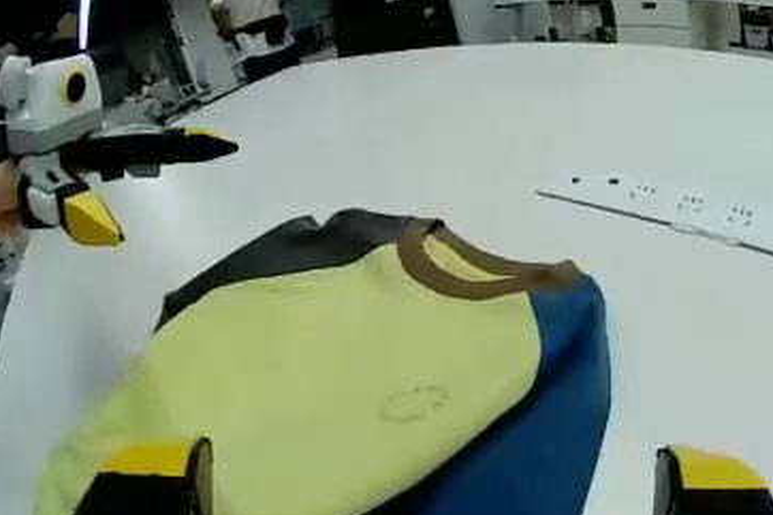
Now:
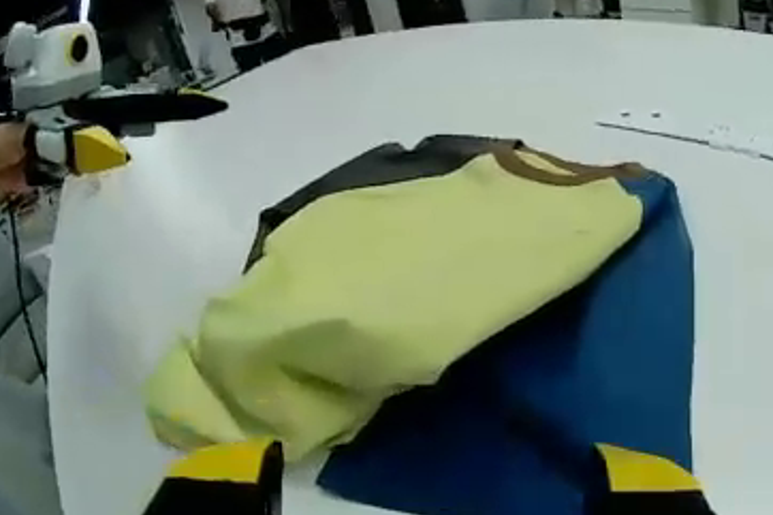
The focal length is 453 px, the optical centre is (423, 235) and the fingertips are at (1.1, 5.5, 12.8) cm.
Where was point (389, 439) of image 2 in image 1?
out of view
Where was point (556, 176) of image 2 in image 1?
[461, 282]
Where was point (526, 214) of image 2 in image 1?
[419, 336]
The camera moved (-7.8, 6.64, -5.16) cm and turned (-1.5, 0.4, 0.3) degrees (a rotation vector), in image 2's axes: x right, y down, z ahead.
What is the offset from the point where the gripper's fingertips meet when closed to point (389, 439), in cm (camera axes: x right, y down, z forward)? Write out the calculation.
Same point in image 1: out of view, so can't triangulate
Depth ≈ 19.0 cm
Right of the camera ≈ -1.5 cm
Down from the camera ≈ 9.2 cm
From the fingertips = (right, down, depth) - fingertips = (-1.5, 9.2, 19.0) - (1.1, 5.5, 12.8) = (-2.6, 3.7, 6.2) cm
Between the fingers? no
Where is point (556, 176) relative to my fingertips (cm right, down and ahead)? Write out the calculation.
Same point in image 1: (461, 282)
Lens distortion: small
Without the rotation = (461, 282) rotated by (1.5, -0.4, -0.3) degrees = (458, 270)
Disparity in x = 458 - 556 = -98 px
Pixels from centre = 458 - 423 = 35 px
Depth = (focal length * move right - pixels from centre * move ahead) / disparity = (453 * (-7.8) - 35 * (-5.16)) / (-98) = (-3533.4 - (-180.6)) / (-98) = -3352.8 / (-98) = 34.2 cm
Right of the camera ≈ 10.4 cm
Down from the camera ≈ -4.6 cm
From the fingertips = (right, down, depth) - fingertips = (10.4, -4.6, 34.2) - (1.1, 5.5, 12.8) = (9.3, -10.1, 21.4) cm
Between the fingers? no
